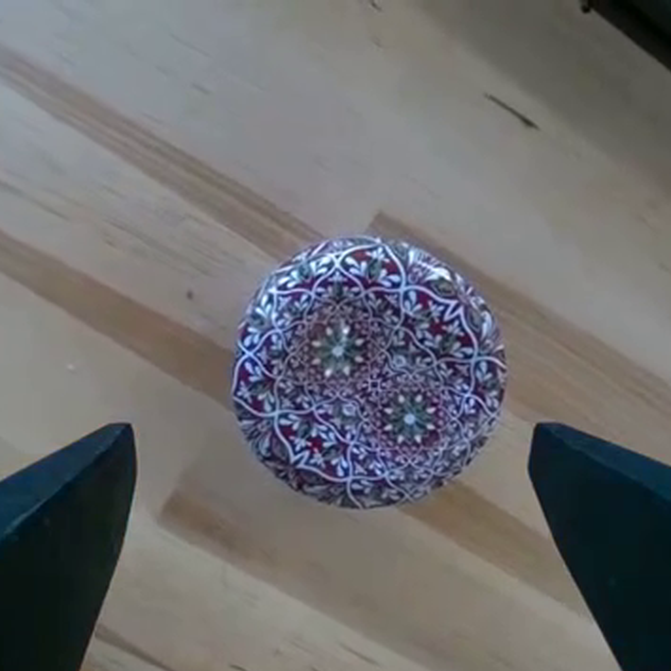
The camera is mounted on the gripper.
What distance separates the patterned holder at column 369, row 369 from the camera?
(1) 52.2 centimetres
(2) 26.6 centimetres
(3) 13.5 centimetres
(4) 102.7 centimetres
3
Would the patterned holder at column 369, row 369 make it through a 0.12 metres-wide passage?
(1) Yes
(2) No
1
